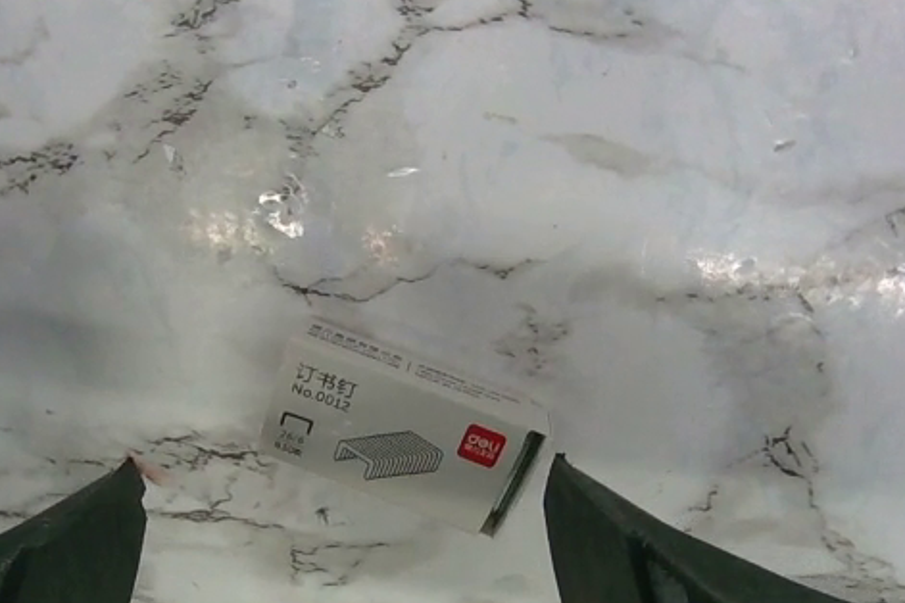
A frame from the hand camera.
| remaining stroke from the gripper tips to the small white staple box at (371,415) | 19 mm |
| the small white staple box sideways correction | right by 6 mm |
